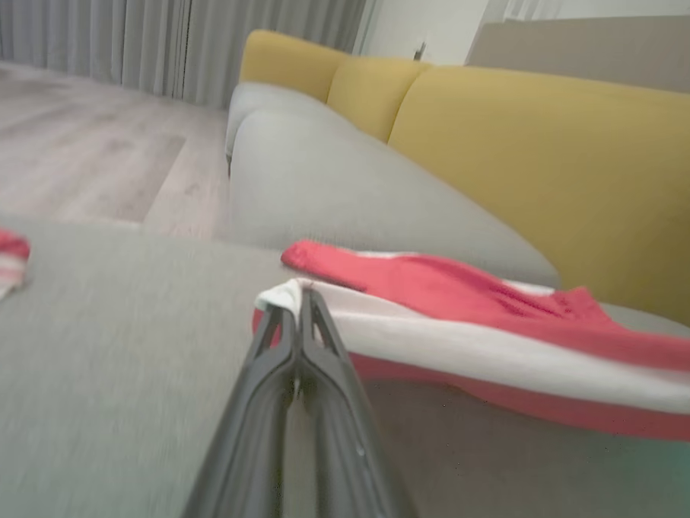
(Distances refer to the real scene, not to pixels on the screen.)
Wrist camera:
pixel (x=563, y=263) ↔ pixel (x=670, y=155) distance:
9.4 in
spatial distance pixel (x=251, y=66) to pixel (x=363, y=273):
102.1 in
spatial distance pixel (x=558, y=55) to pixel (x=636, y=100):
26.9 in
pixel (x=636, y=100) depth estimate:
28.9 in
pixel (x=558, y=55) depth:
50.7 in
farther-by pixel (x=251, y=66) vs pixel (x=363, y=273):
84.4 in
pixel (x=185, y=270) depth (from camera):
10.5 in
